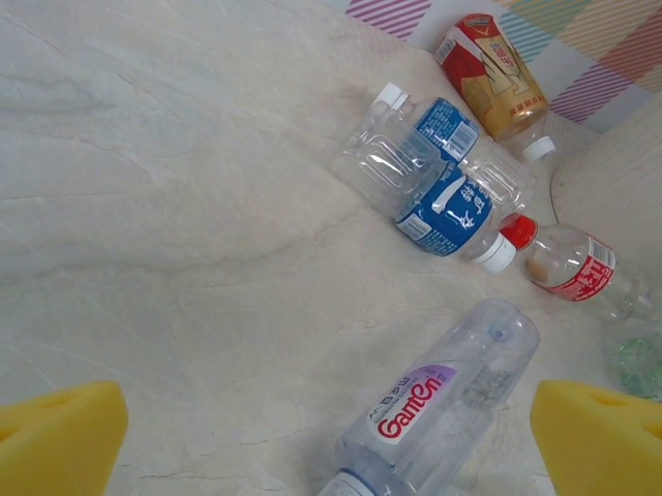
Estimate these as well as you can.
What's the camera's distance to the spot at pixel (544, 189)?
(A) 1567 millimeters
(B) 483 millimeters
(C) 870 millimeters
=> (B)
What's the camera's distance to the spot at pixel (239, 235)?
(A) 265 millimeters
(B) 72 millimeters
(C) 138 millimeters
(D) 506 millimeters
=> (A)
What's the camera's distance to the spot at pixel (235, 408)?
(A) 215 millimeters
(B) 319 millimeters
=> (A)
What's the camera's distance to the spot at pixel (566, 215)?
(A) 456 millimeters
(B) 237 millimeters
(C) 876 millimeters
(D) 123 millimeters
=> (A)
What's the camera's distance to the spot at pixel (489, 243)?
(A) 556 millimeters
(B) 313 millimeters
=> (B)
